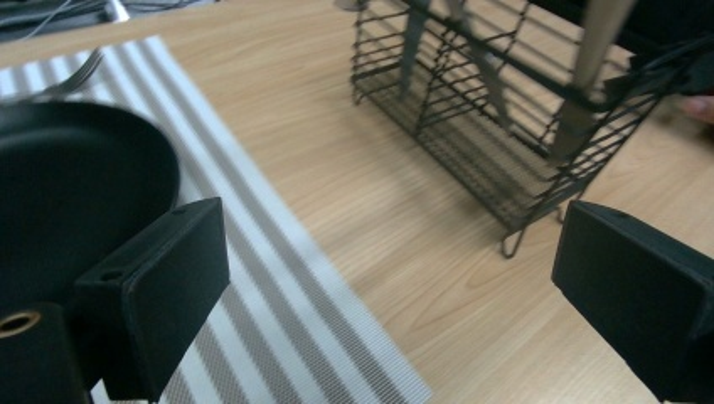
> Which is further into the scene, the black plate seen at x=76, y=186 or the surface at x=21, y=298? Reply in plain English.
That would be the black plate seen at x=76, y=186.
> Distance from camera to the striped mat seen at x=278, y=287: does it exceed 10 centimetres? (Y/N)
Y
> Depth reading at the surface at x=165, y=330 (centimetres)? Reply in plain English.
Maybe 6.8 centimetres.
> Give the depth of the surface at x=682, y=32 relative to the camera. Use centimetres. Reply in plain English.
Roughly 101.3 centimetres.
